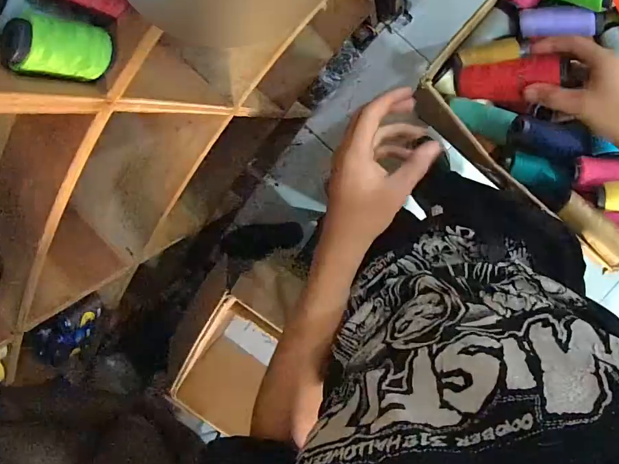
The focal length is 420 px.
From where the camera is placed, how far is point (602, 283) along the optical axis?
0.450m

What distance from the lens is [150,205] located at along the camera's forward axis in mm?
721

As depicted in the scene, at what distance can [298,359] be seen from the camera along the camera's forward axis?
363 millimetres

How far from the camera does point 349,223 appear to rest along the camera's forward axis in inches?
13.32

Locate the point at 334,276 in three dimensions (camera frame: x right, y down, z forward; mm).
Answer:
(20, 37, 352)

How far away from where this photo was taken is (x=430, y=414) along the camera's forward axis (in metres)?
0.204

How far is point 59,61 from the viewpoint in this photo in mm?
258

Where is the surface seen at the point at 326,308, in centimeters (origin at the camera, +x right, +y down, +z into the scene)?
(1.3, 6.5, 35.9)

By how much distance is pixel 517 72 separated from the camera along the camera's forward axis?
321mm

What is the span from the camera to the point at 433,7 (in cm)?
108.5

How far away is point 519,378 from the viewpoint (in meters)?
0.189

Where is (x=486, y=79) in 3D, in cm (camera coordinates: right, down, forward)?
(16.0, -14.0, 34.4)
